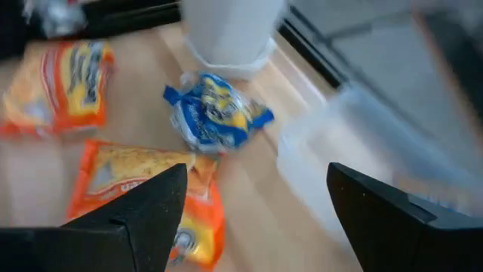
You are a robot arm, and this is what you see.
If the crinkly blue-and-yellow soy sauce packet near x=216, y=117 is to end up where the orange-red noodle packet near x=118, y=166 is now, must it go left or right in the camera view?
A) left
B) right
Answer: A
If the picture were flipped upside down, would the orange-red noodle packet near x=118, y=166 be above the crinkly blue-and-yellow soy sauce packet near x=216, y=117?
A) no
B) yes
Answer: B
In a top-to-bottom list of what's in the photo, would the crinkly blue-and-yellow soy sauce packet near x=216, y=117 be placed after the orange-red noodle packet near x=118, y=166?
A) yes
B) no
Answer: B
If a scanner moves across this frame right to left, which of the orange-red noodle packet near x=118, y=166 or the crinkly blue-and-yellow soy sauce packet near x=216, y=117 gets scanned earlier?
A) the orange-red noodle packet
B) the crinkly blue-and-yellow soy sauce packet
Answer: B
